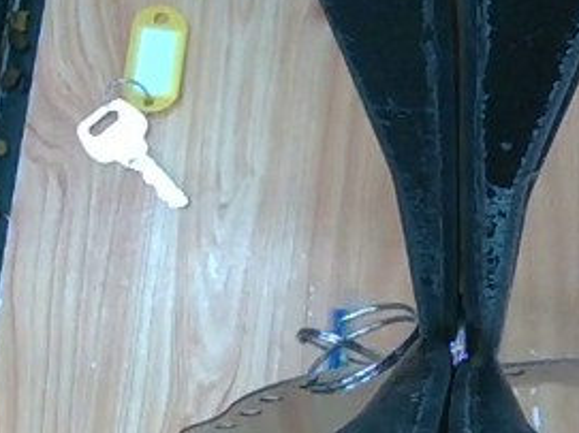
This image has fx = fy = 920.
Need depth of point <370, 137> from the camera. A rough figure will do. 0.39m
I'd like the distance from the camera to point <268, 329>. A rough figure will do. 0.37m
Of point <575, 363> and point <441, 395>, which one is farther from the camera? point <575, 363>
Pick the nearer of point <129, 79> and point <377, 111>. point <377, 111>
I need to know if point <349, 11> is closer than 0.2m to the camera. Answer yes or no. yes
